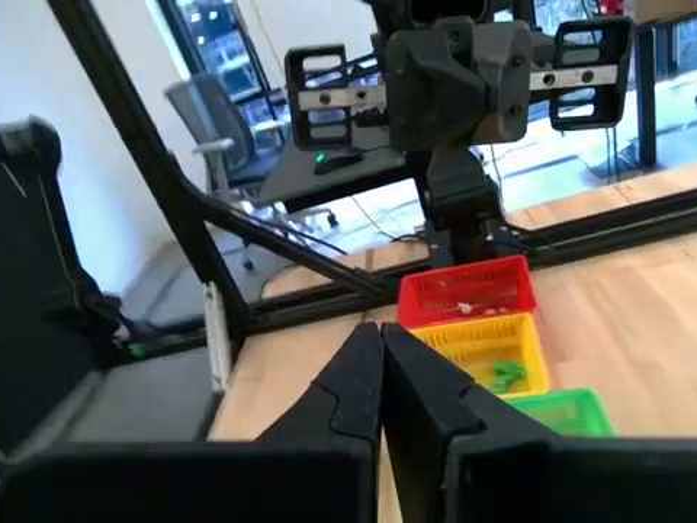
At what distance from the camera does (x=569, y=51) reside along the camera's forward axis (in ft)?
0.839

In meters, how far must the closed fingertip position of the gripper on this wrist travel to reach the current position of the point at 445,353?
0.428

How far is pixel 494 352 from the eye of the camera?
507mm

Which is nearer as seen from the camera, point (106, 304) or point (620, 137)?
point (106, 304)

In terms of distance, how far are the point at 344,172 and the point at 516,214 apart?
41.1 centimetres

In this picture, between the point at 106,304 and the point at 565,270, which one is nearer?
the point at 565,270

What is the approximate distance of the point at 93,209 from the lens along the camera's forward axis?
9.960 ft

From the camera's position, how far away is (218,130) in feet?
9.123

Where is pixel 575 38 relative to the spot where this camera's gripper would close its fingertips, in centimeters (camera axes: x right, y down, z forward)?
(11.6, -14.0, 14.7)

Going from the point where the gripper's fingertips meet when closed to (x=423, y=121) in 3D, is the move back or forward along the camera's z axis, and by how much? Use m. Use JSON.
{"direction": "forward", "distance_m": 0.136}

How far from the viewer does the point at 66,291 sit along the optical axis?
2.274 feet

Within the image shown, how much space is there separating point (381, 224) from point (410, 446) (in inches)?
105.01

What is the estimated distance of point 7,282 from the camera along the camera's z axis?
6.597ft

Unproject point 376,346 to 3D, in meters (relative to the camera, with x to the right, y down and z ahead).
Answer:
(0.005, 0.016, 0.091)

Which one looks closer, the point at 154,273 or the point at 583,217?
the point at 583,217

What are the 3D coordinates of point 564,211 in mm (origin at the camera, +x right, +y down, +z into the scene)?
(337, -78, 738)

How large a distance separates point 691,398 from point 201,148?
2.554 m

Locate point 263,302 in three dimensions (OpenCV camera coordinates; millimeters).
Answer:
(-136, 66, 749)

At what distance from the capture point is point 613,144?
107.57 inches

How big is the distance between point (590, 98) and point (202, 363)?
65.7 cm

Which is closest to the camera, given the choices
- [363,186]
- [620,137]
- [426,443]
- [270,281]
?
[426,443]

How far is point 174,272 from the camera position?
10.725ft

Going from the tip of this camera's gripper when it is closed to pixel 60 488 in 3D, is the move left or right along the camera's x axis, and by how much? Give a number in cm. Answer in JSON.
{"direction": "left", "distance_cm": 3.1}

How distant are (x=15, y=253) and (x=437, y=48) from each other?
242.3 cm

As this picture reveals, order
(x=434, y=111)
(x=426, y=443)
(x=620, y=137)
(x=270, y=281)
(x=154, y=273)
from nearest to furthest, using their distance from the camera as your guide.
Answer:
1. (x=426, y=443)
2. (x=434, y=111)
3. (x=270, y=281)
4. (x=620, y=137)
5. (x=154, y=273)

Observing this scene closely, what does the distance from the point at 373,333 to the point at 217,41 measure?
12.068 ft

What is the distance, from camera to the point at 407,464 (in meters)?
0.079
